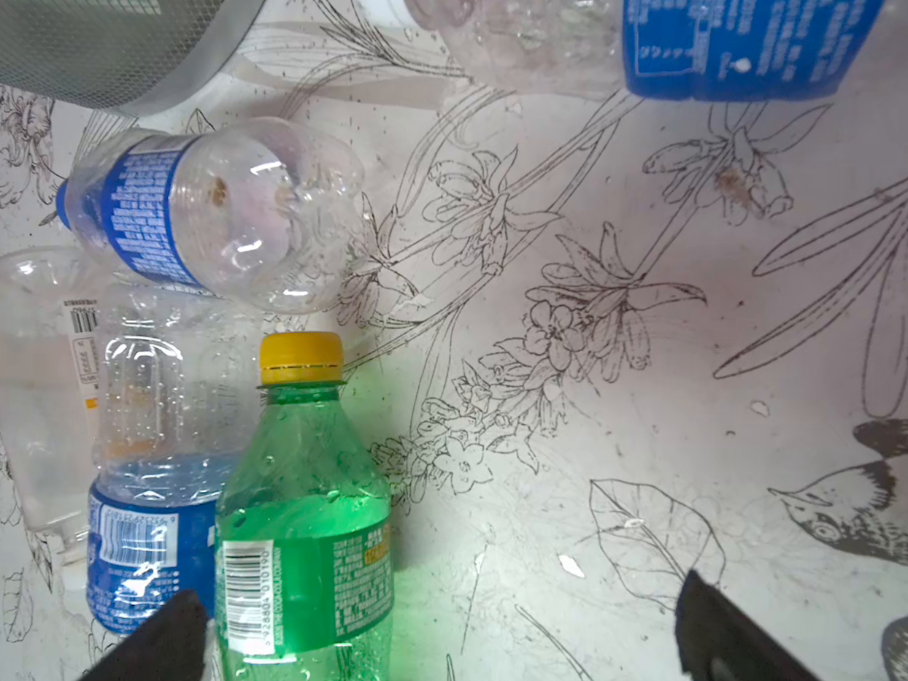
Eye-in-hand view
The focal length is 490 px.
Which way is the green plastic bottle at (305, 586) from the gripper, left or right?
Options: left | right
left

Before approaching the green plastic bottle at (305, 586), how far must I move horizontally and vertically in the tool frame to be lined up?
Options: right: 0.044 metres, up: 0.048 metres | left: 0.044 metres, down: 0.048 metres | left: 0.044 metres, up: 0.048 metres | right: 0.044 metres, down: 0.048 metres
left: 0.044 metres, down: 0.048 metres

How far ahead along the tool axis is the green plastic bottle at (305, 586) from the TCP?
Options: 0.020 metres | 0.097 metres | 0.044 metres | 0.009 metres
0.044 metres

